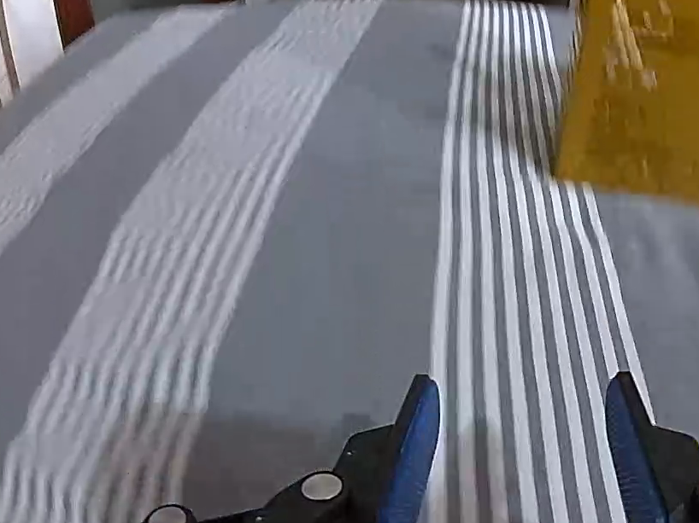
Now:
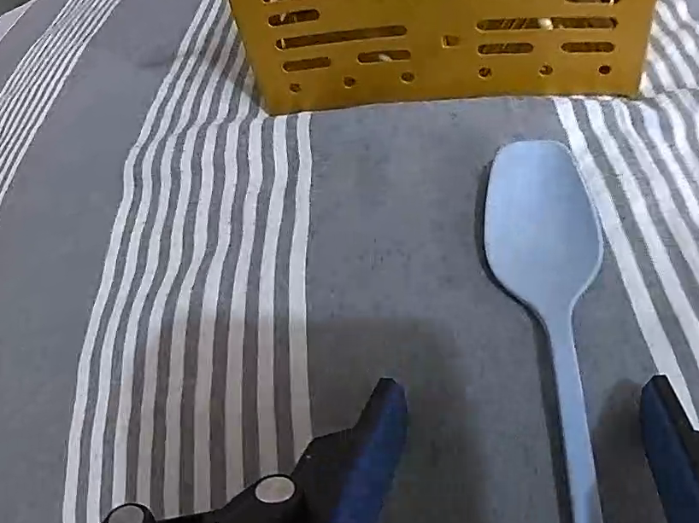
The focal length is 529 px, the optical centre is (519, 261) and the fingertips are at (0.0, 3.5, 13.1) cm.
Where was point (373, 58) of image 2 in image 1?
[639, 162]
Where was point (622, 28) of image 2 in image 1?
out of view
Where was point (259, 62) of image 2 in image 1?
[566, 145]
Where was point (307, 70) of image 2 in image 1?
[595, 157]
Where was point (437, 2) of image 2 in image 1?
[694, 140]
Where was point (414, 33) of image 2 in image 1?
[674, 155]
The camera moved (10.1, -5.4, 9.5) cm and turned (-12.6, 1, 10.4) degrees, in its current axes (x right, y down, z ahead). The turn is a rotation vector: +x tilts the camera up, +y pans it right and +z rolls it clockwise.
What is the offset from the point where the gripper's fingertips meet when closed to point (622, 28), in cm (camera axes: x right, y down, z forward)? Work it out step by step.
Same point in image 1: out of view, so can't triangulate
Depth by eye ≈ 17.2 cm
Right of the camera ≈ 3.6 cm
Down from the camera ≈ -8.3 cm
Offset = (right, down, depth) − fingertips = (3.6, -8.3, 17.2) − (0.0, 3.5, 13.1) = (3.6, -11.8, 4.1) cm
Between the fingers? no
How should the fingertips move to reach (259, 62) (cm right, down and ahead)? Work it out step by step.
Same point in image 1: (566, 145)
Lens distortion: too large to triangulate
Depth by eye ≈ 17.0 cm
Right of the camera ≈ -9.7 cm
Down from the camera ≈ -7.4 cm
Offset = (right, down, depth) − fingertips = (-9.7, -7.4, 17.0) − (0.0, 3.5, 13.1) = (-9.7, -10.9, 3.9) cm
Between the fingers? no
